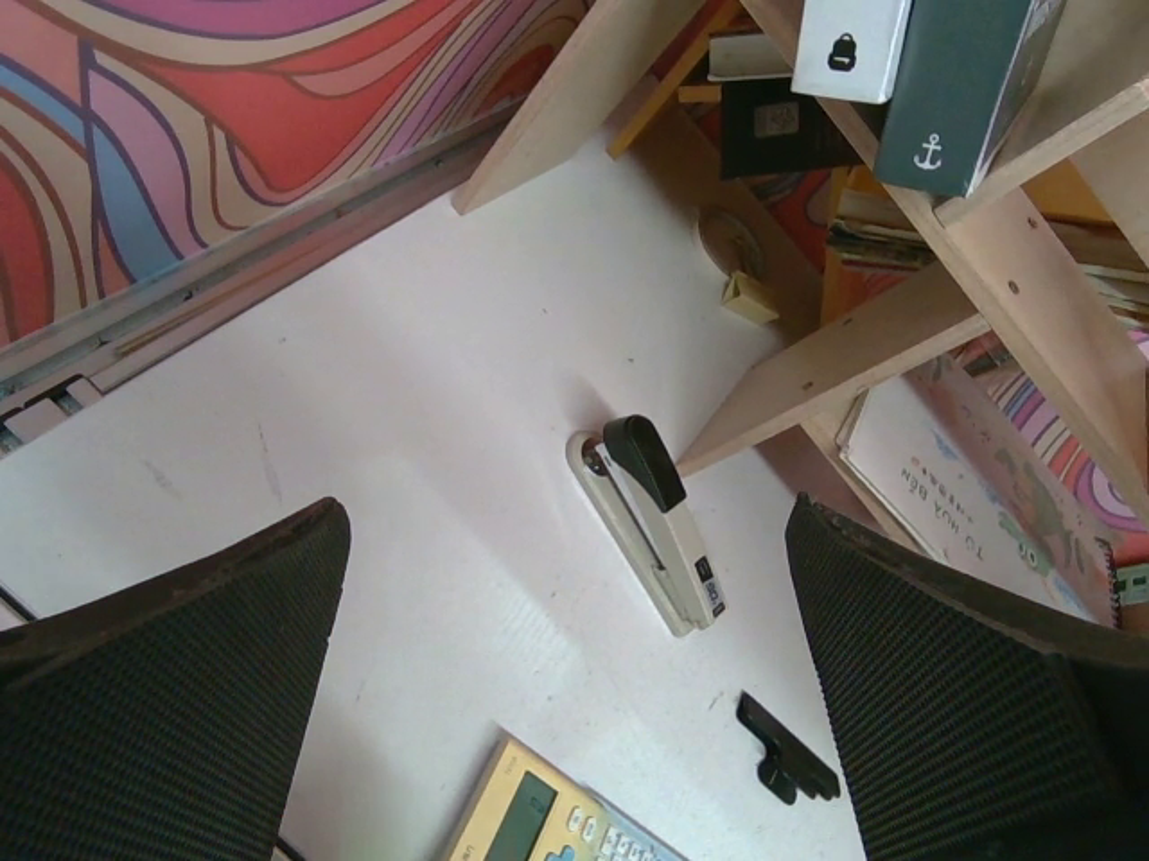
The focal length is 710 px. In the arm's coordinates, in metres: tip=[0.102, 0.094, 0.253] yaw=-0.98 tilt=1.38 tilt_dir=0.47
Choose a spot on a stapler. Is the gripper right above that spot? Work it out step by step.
Stapler: pixel (623, 467)
Spot straight below the gripper: (281, 663)
Offset right in the image ~ 0.177 m
Offset up in the image ~ 0.129 m
Image right, in the arm's axes = (cos(yaw), sin(yaw)) = (cos(-0.98), sin(-0.98)) = (0.557, -0.830)
Image up, in the arm's axes = (-sin(yaw), cos(yaw)) = (0.830, 0.557)
Move = offset right * image right + offset up * image up = 0.177 * (0.557, -0.830) + 0.129 * (0.830, 0.557) = (0.206, -0.075) m
New position = tip + move = (0.102, 0.094) + (0.206, -0.075) = (0.308, 0.019) m
Length of the move = sqrt(0.206**2 + (-0.075)**2) = 0.219 m
Lined up (within 0.02 m)? 0.219 >= 0.02, so no
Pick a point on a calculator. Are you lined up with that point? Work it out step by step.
Calculator: pixel (528, 815)
Spot straight below the gripper: (281, 663)
Offset right in the image ~ 0.130 m
Offset up in the image ~ -0.066 m
Image right, in the arm's axes = (cos(yaw), sin(yaw)) = (cos(-0.98), sin(-0.98)) = (0.557, -0.830)
Image up, in the arm's axes = (-sin(yaw), cos(yaw)) = (0.830, 0.557)
Move = offset right * image right + offset up * image up = 0.130 * (0.557, -0.830) + (-0.066) * (0.830, 0.557) = (0.018, -0.145) m
New position = tip + move = (0.102, 0.094) + (0.018, -0.145) = (0.120, -0.051) m
Length of the move = sqrt(0.018**2 + (-0.145)**2) = 0.146 m
Lined up (within 0.02 m)? 0.146 >= 0.02, so no
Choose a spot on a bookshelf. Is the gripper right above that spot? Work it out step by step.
Bookshelf: pixel (1002, 277)
Spot straight below the gripper: (281, 663)
Offset right in the image ~ 0.262 m
Offset up in the image ~ 0.179 m
Image right, in the arm's axes = (cos(yaw), sin(yaw)) = (cos(-0.98), sin(-0.98)) = (0.557, -0.830)
Image up, in the arm's axes = (-sin(yaw), cos(yaw)) = (0.830, 0.557)
Move = offset right * image right + offset up * image up = 0.262 * (0.557, -0.830) + 0.179 * (0.830, 0.557) = (0.295, -0.118) m
New position = tip + move = (0.102, 0.094) + (0.295, -0.118) = (0.397, -0.024) m
Length of the move = sqrt(0.295**2 + (-0.118)**2) = 0.318 m
Lined up (within 0.02 m)? 0.318 >= 0.02, so no
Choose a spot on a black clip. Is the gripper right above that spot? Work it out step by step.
Black clip: pixel (792, 766)
Spot straight below the gripper: (281, 663)
Offset right in the image ~ 0.339 m
Offset up in the image ~ -0.041 m
Image right, in the arm's axes = (cos(yaw), sin(yaw)) = (cos(-0.98), sin(-0.98)) = (0.557, -0.830)
Image up, in the arm's axes = (-sin(yaw), cos(yaw)) = (0.830, 0.557)
Move = offset right * image right + offset up * image up = 0.339 * (0.557, -0.830) + (-0.041) * (0.830, 0.557) = (0.155, -0.304) m
New position = tip + move = (0.102, 0.094) + (0.155, -0.304) = (0.257, -0.210) m
Length of the move = sqrt(0.155**2 + (-0.304)**2) = 0.341 m
Lined up (within 0.02 m)? 0.341 >= 0.02, so no
